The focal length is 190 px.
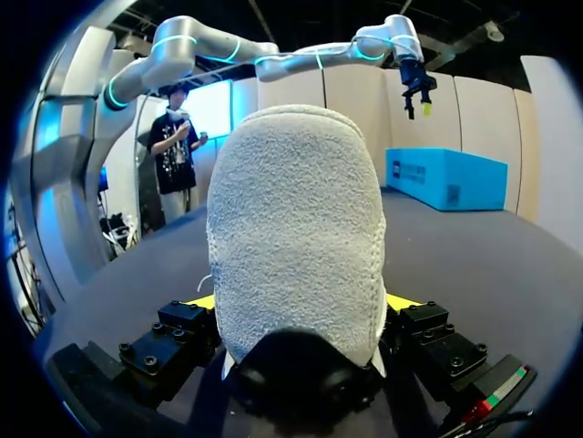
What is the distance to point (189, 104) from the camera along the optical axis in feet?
4.98

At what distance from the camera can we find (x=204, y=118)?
5.257ft

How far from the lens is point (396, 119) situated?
1576 millimetres

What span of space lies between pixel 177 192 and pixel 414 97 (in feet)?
7.62

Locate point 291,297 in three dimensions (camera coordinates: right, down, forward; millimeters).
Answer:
(-3, 16, 40)

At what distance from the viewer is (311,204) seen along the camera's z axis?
0.04 m

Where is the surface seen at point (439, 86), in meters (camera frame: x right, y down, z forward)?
(1.380, -1.409, 1.191)

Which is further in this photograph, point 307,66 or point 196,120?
point 196,120

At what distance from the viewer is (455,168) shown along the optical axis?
0.31m

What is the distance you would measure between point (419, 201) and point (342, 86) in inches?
58.98

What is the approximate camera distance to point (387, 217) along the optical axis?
338 millimetres

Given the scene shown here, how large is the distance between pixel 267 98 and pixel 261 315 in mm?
2102

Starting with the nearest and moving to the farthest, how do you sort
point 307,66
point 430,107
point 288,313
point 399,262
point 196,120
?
point 288,313, point 399,262, point 430,107, point 307,66, point 196,120

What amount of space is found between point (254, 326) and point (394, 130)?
209.2cm

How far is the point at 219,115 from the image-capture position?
1613mm

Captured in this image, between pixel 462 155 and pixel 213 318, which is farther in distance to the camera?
pixel 462 155

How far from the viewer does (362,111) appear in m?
1.50

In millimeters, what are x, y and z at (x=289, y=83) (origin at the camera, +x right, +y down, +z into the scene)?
(-142, -1341, 1465)

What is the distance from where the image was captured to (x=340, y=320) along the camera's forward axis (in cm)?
4.1

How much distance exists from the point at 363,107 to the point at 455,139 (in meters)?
1.01

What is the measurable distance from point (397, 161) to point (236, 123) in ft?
5.78

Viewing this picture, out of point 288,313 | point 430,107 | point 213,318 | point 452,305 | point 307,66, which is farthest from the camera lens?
point 307,66
